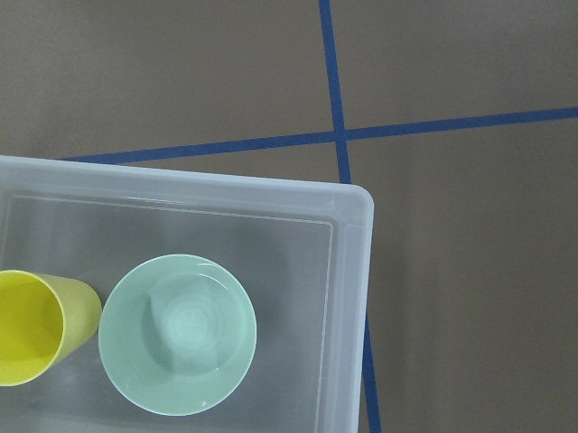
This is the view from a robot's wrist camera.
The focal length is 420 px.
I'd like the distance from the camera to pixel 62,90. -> Depth: 39 centimetres.
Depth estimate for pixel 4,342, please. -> 32 centimetres, roughly.
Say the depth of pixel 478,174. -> Looks like 38 centimetres.
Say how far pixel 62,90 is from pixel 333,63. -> About 25 centimetres, straight-line.
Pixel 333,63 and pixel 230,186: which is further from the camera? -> I'd go with pixel 333,63.
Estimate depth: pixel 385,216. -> Roughly 37 centimetres from the viewpoint.
